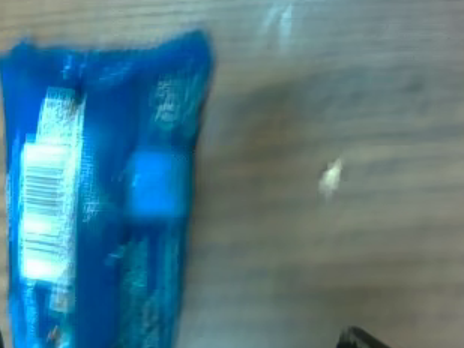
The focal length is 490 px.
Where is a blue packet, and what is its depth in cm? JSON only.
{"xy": [102, 107], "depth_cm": 12.2}
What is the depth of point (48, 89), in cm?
12.5
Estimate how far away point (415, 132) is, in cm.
13.9
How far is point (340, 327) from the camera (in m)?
0.15
